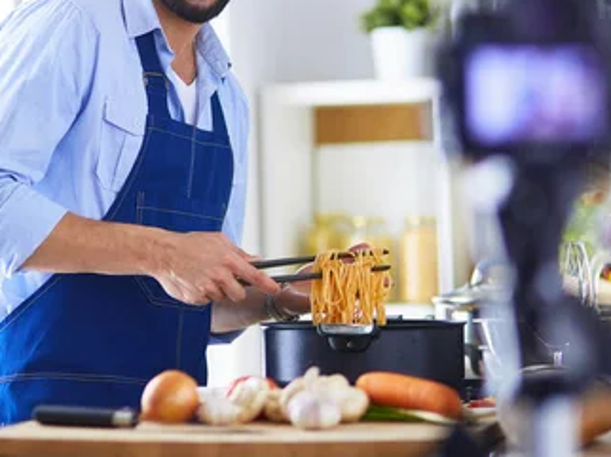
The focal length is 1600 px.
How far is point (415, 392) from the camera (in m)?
1.809
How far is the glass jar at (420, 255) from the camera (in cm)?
499.2
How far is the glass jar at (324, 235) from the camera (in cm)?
521.5
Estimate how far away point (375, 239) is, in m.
5.168
